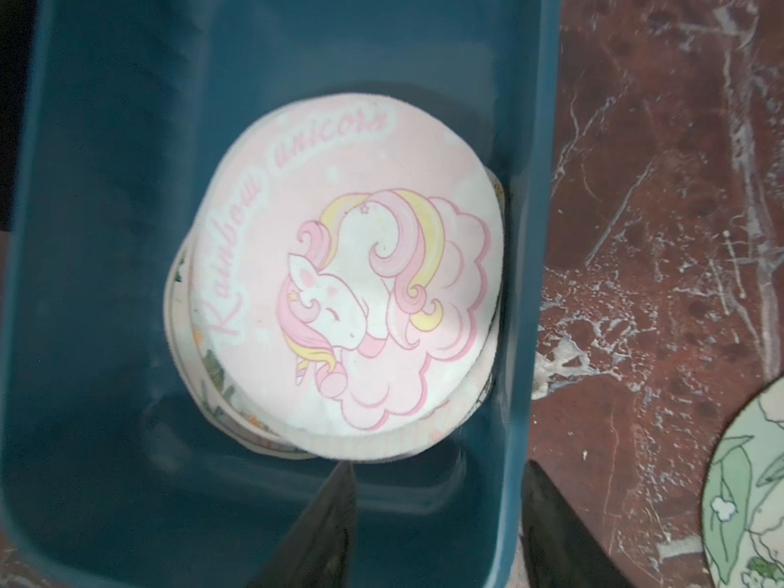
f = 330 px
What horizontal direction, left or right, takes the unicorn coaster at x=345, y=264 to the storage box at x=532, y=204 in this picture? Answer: right
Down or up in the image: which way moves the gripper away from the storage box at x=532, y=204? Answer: down
